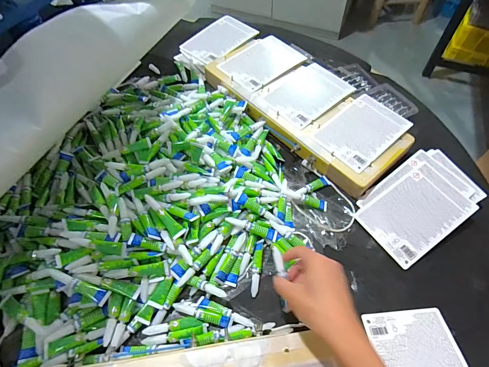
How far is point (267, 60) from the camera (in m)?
0.641
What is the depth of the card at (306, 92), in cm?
59.5
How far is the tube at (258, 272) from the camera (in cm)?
43.8
